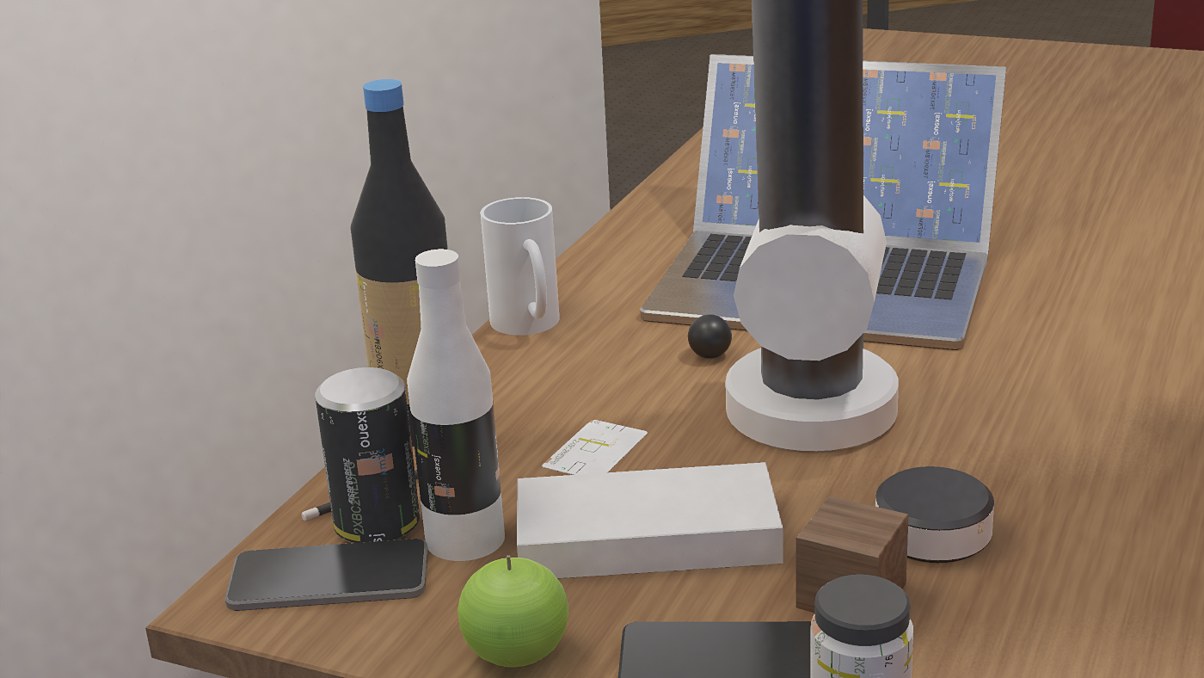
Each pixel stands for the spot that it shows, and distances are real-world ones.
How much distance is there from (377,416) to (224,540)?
739mm

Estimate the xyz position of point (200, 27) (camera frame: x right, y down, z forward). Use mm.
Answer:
(-413, -320, 1706)

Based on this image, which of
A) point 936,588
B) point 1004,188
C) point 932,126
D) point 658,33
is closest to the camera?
point 936,588

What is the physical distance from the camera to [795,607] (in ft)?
3.78

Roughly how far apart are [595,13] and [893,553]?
1.63m

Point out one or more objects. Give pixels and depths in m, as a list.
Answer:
- bottle (453, 421): 1.174 m
- box (649, 520): 1.203 m

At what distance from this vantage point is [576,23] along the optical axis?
8.348 ft

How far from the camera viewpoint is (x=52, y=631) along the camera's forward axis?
5.323ft

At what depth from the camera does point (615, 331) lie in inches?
61.52

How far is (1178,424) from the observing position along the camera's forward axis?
1.35m

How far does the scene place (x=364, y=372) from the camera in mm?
1241

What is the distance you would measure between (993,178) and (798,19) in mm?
510

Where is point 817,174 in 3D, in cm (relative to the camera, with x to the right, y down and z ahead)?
(16.4, -12.6, 126.5)

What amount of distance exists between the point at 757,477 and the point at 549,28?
134.9cm

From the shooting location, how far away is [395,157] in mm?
1297

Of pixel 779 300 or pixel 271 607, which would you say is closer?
pixel 271 607

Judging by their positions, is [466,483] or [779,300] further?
[779,300]

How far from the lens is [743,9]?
183.18 inches
